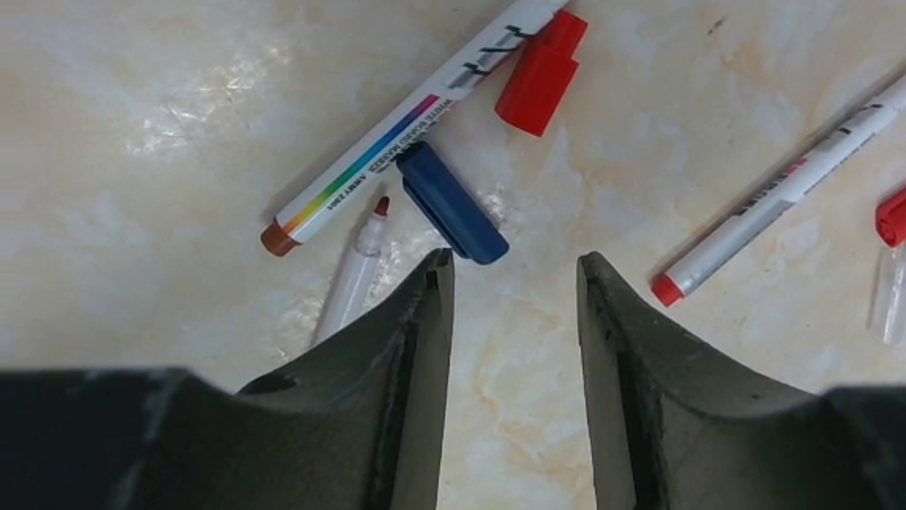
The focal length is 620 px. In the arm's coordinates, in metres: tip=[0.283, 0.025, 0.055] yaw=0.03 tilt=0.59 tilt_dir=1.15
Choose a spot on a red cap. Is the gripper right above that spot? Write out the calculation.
Red cap: pixel (545, 70)
Spot straight below the gripper: (486, 213)
Error right in the picture ~ 0.016 m
Error up in the picture ~ 0.042 m
Picture right, in the arm's axes = (cos(yaw), sin(yaw)) = (cos(0.03), sin(0.03)) = (1.000, 0.030)
Picture up, in the arm's axes = (-sin(yaw), cos(yaw)) = (-0.030, 1.000)
Move = error right * picture right + error up * picture up = 0.016 * (1.000, 0.030) + 0.042 * (-0.030, 1.000) = (0.015, 0.042) m
New position = tip + move = (0.283, 0.025) + (0.015, 0.042) = (0.298, 0.067) m
Length of the move = sqrt(0.015**2 + 0.042**2) = 0.045 m
Lined up (within 0.02 m)? 0.045 >= 0.02, so no
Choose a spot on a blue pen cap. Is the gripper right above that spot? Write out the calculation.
Blue pen cap: pixel (433, 188)
Spot straight below the gripper: (486, 213)
Error right in the picture ~ -0.016 m
Error up in the picture ~ 0.009 m
Picture right, in the arm's axes = (cos(yaw), sin(yaw)) = (cos(0.03), sin(0.03)) = (1.000, 0.030)
Picture up, in the arm's axes = (-sin(yaw), cos(yaw)) = (-0.030, 1.000)
Move = error right * picture right + error up * picture up = -0.016 * (1.000, 0.030) + 0.009 * (-0.030, 1.000) = (-0.016, 0.009) m
New position = tip + move = (0.283, 0.025) + (-0.016, 0.009) = (0.267, 0.034) m
Length of the move = sqrt((-0.016)**2 + 0.009**2) = 0.018 m
Lined up (within 0.02 m)? 0.018 < 0.02, so yes
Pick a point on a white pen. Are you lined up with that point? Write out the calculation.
White pen: pixel (300, 220)
Spot straight below the gripper: (486, 213)
Error right in the picture ~ -0.051 m
Error up in the picture ~ 0.005 m
Picture right, in the arm's axes = (cos(yaw), sin(yaw)) = (cos(0.03), sin(0.03)) = (1.000, 0.030)
Picture up, in the arm's axes = (-sin(yaw), cos(yaw)) = (-0.030, 1.000)
Move = error right * picture right + error up * picture up = -0.051 * (1.000, 0.030) + 0.005 * (-0.030, 1.000) = (-0.051, 0.003) m
New position = tip + move = (0.283, 0.025) + (-0.051, 0.003) = (0.232, 0.028) m
Length of the move = sqrt((-0.051)**2 + 0.003**2) = 0.051 m
Lined up (within 0.02 m)? 0.051 >= 0.02, so no
